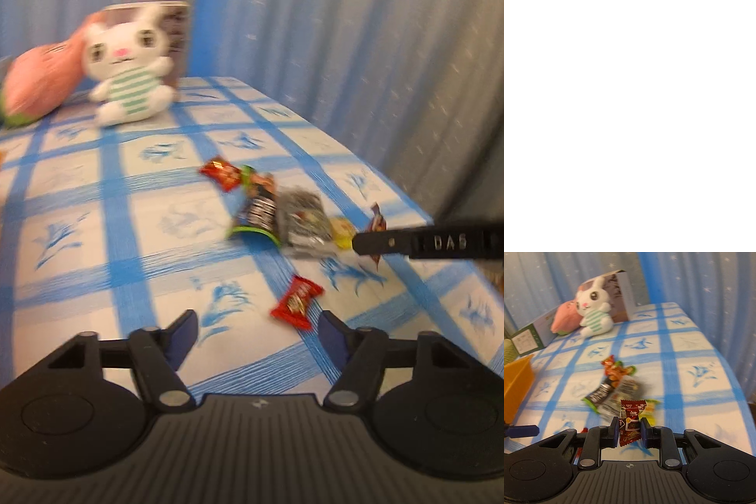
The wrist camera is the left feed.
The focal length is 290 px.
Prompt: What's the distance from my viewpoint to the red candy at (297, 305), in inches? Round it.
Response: 8 in

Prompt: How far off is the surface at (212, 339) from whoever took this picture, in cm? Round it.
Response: 19 cm

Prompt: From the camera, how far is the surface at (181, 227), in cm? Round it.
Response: 25 cm

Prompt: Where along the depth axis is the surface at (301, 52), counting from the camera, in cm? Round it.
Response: 60 cm

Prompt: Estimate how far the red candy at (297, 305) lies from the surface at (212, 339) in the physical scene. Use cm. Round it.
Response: 7 cm

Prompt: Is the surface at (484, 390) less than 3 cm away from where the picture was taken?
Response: no

